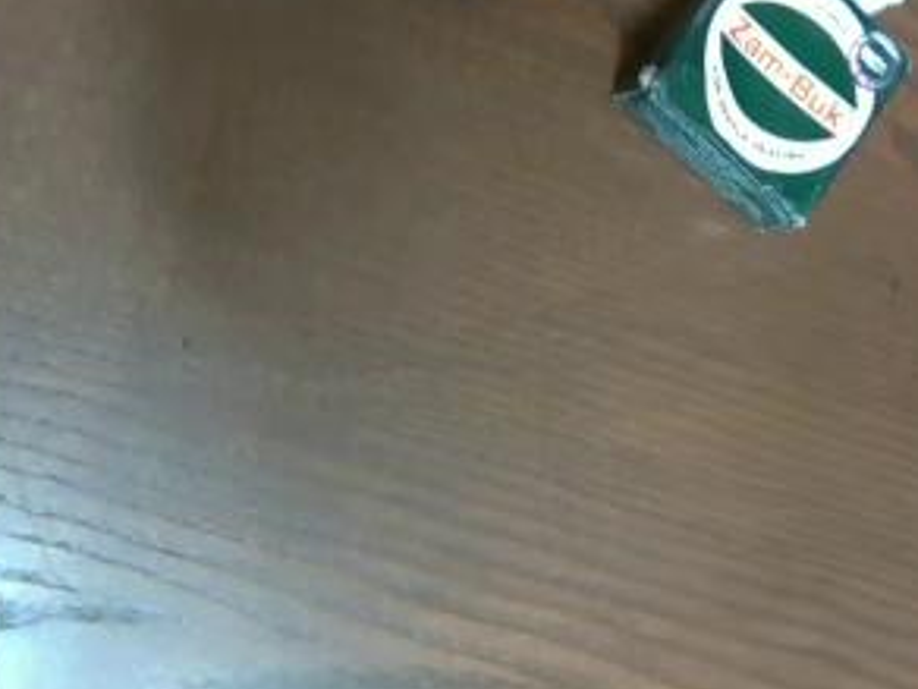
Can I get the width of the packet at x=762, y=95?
6 cm.
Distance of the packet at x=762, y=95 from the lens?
28 cm.
